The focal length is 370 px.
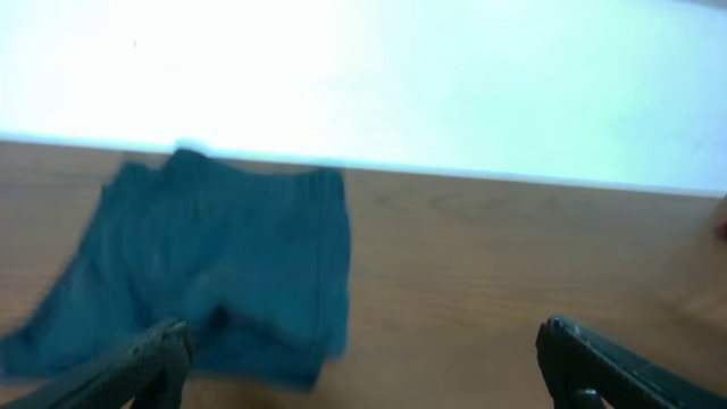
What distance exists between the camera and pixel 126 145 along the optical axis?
1.938ft

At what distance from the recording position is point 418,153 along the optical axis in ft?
2.257

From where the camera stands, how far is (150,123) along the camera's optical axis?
1.899 feet

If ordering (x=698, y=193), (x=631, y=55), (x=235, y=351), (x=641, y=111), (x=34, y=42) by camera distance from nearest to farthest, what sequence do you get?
(x=235, y=351)
(x=34, y=42)
(x=631, y=55)
(x=641, y=111)
(x=698, y=193)

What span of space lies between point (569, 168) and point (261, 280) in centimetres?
70.6

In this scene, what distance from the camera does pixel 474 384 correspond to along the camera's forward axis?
1.155 feet

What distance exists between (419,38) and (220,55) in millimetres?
302

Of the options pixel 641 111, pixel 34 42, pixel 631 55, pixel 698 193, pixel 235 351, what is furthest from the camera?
pixel 698 193

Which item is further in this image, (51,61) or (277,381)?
(51,61)

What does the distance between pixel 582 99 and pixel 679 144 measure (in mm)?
293

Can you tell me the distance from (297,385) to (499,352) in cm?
21.3

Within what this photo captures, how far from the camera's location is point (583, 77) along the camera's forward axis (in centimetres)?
65.6

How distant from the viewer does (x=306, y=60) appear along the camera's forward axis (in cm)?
56.6

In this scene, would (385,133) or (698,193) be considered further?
(698,193)

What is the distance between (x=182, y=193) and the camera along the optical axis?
37.4 cm

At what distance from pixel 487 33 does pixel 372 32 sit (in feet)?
0.618

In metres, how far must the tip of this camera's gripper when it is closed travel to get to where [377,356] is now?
0.289

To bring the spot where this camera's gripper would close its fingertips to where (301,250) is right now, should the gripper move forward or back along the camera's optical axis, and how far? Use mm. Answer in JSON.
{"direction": "forward", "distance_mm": 246}

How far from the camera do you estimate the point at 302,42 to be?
55.1 centimetres

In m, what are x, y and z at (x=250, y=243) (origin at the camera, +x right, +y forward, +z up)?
(-0.100, 0.318, -0.033)

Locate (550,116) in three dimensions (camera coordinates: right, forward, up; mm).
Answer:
(345, 689, 166)

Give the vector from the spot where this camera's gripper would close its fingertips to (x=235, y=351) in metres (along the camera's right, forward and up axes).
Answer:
(-0.107, 0.208, -0.087)

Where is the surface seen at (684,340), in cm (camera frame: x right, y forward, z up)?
(39.4, 45.3, -16.7)

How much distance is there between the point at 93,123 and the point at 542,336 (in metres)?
0.682

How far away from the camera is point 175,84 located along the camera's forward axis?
1.817ft

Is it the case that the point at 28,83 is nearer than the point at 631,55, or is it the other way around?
the point at 28,83

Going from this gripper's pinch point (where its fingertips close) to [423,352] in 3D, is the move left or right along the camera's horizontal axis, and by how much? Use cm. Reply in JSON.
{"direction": "right", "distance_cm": 5.8}
